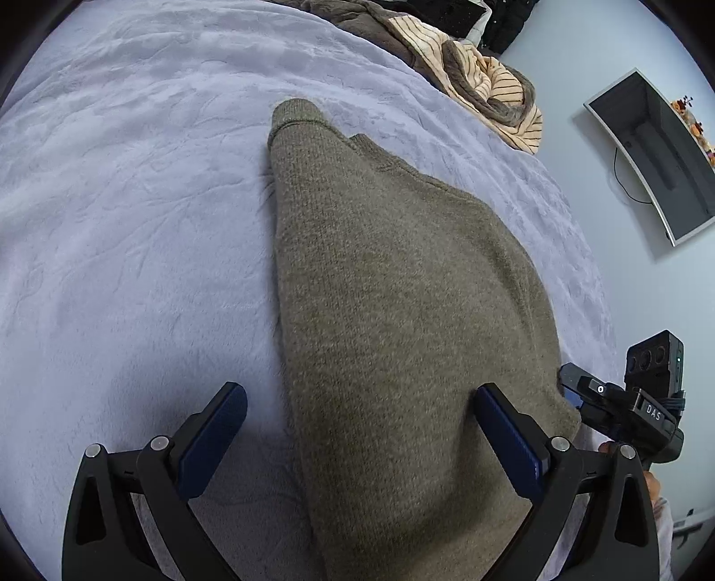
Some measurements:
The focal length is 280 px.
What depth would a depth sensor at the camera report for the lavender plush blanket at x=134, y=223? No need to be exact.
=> Approximately 4 in.
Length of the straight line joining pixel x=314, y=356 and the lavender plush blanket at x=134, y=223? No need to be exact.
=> I'd say 4 in.
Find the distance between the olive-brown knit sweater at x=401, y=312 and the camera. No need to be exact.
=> Looks like 4 in.
